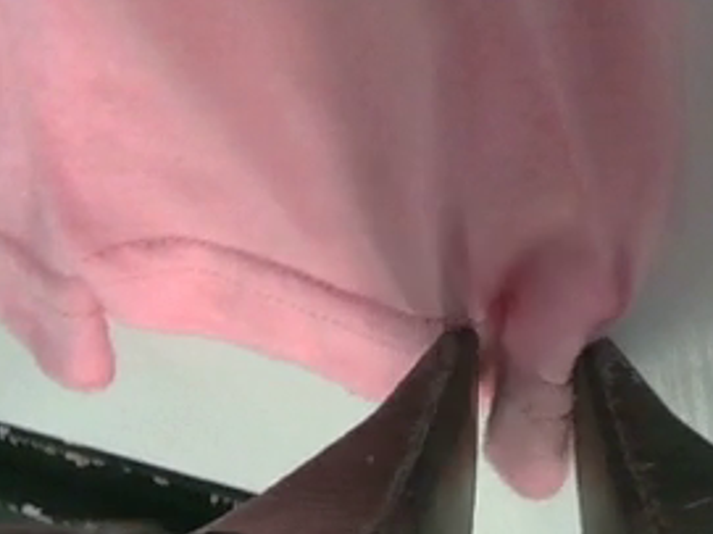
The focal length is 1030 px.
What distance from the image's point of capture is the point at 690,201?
0.12m

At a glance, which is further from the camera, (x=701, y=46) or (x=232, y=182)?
(x=232, y=182)

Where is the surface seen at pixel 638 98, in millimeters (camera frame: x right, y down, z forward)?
(33, -20, 119)

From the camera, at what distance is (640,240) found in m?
0.13

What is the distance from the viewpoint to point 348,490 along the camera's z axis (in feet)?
0.30

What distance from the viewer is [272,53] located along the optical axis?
14.9 centimetres

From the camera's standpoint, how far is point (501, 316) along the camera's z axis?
0.494ft

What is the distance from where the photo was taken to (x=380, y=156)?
147 mm

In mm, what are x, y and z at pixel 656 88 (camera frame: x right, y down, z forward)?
(35, -21, 117)

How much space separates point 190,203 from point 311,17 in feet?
0.15

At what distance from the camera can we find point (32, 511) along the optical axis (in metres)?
0.33

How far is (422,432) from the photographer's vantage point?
4.12 inches

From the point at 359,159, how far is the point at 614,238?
0.129 feet

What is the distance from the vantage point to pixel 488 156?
136 millimetres

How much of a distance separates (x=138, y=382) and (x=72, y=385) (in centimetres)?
1.5

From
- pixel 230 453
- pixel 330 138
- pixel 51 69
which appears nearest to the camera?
pixel 330 138

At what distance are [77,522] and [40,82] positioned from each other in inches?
6.83

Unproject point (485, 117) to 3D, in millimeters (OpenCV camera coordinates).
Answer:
(17, -20, 133)

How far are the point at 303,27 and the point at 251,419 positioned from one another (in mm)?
103

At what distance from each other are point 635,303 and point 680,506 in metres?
0.06

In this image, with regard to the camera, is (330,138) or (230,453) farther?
(230,453)

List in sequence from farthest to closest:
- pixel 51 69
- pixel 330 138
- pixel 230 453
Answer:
pixel 230 453, pixel 51 69, pixel 330 138

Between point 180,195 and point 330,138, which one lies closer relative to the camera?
point 330,138
